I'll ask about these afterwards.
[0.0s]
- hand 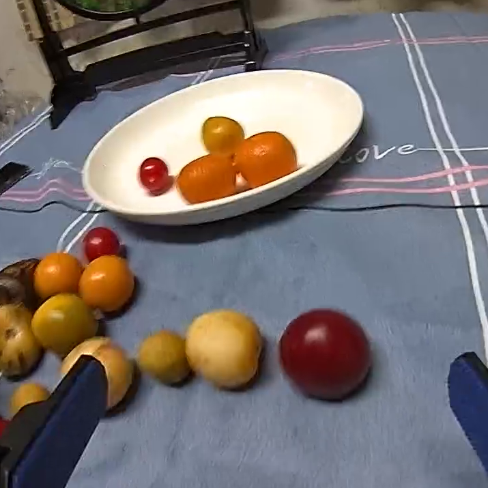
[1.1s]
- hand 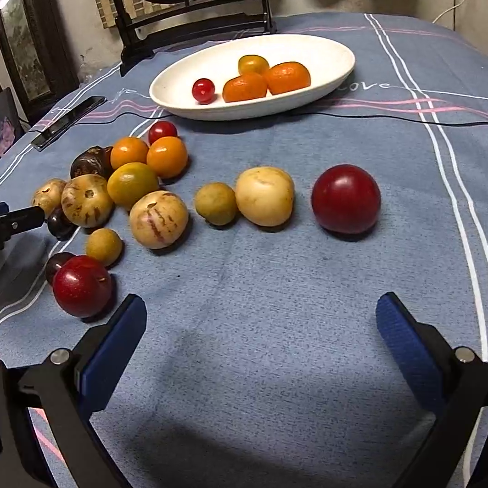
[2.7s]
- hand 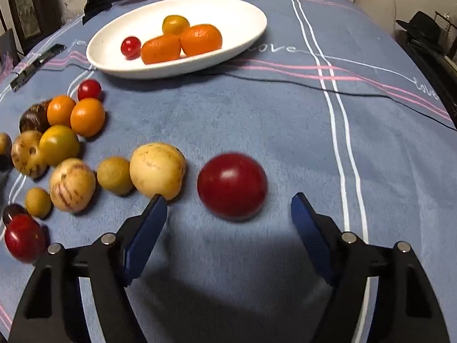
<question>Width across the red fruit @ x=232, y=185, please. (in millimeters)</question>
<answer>Roughly 39 mm</answer>
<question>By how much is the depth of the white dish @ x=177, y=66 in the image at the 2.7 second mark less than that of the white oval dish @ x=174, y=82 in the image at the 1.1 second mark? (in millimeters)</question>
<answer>172 mm</answer>
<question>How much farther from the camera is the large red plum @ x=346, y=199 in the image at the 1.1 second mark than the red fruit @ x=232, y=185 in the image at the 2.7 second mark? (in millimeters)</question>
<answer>41 mm</answer>
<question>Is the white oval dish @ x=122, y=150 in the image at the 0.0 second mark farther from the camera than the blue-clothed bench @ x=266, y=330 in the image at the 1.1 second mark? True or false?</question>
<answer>True</answer>
